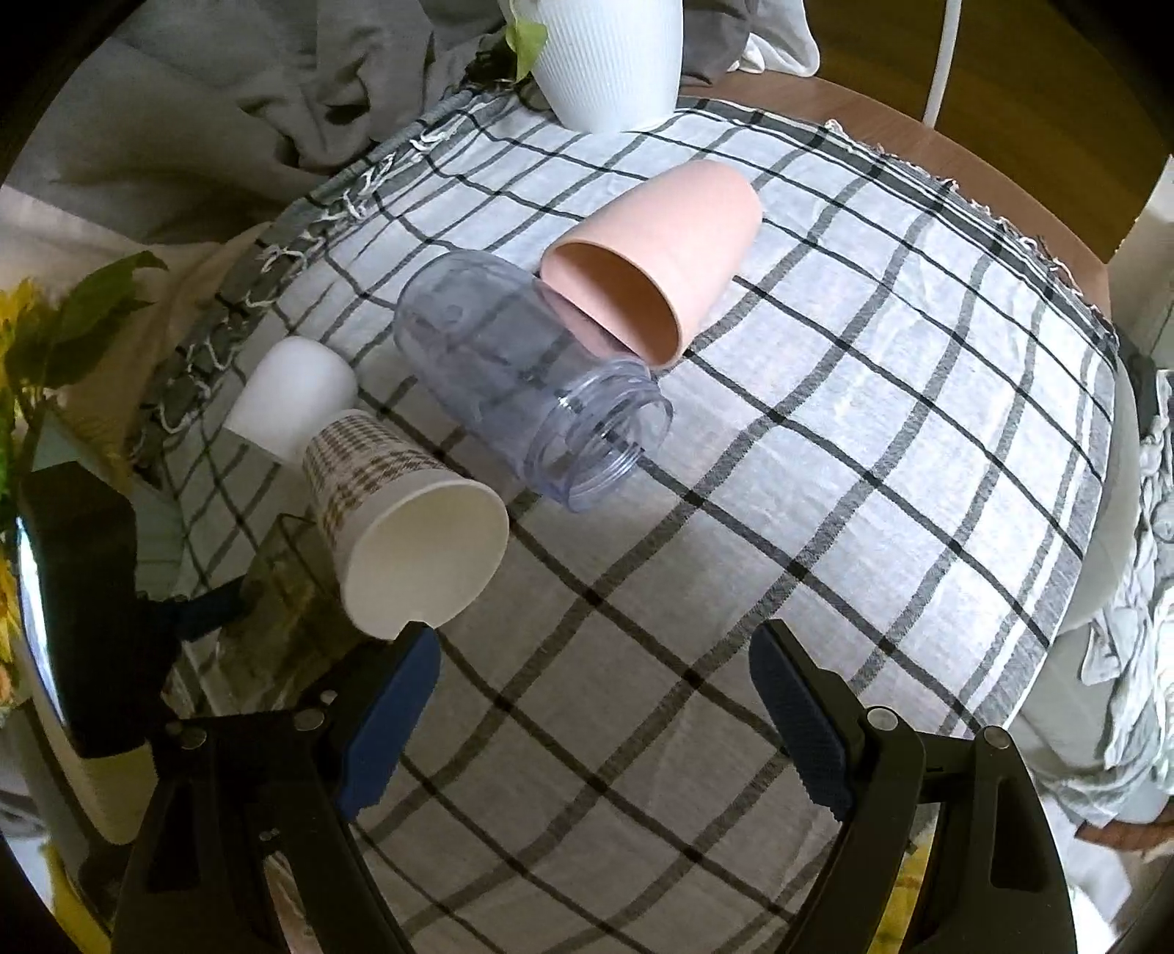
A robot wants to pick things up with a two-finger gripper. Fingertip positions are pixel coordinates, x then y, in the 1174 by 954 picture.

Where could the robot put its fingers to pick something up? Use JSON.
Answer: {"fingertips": [[437, 440], [588, 300]]}

